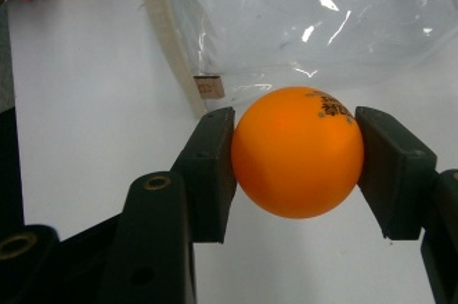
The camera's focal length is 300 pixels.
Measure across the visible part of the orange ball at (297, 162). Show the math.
Physical span ≈ 4.1 cm
Opposite edges: (297, 87), (297, 219)
Span in the image = 219 - 87 = 132 px
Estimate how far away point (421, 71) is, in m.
0.25
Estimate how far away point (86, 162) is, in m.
0.26
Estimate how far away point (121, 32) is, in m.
0.28
